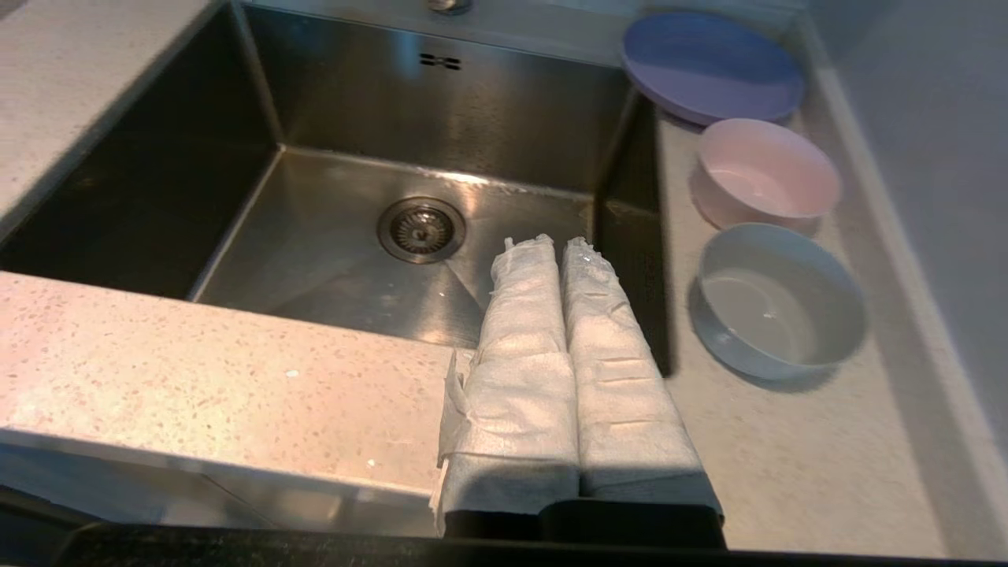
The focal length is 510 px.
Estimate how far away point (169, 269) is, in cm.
57.0
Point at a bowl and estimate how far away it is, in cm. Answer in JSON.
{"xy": [778, 304], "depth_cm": 40.9}
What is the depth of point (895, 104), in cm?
46.6
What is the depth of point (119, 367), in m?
0.322
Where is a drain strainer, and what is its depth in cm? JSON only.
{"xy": [421, 225], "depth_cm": 72.6}
